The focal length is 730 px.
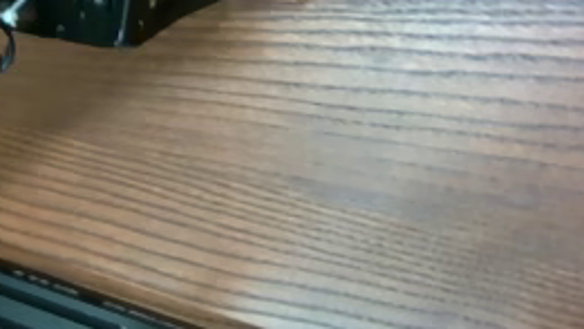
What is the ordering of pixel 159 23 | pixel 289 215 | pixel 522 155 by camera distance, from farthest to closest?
pixel 289 215
pixel 522 155
pixel 159 23

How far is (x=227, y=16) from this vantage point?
0.377 m

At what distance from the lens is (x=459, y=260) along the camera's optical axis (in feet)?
1.206

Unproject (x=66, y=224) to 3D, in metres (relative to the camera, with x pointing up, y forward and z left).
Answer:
(-0.035, 0.410, 0.132)

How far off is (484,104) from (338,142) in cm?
6.8

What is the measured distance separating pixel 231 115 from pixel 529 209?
147 millimetres

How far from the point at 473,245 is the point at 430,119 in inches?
2.45

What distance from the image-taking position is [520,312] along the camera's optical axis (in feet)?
1.196

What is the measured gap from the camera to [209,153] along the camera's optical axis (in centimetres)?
38.7

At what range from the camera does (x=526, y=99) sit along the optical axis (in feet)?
1.161

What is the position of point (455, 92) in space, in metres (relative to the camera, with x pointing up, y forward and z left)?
(0.033, 0.359, -0.073)

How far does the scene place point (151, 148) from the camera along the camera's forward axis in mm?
394

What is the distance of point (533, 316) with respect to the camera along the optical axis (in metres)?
0.364

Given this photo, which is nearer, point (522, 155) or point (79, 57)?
point (522, 155)

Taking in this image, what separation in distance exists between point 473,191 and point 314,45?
0.334 feet

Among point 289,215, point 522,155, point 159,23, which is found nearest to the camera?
point 159,23

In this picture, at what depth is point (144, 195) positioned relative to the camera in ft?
1.306

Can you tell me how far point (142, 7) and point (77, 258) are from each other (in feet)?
0.668

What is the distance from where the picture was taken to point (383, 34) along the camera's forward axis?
36.3 centimetres

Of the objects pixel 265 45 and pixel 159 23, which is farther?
pixel 265 45

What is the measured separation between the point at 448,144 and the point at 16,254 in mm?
253

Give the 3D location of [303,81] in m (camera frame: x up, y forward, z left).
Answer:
(0.041, 0.373, -0.004)
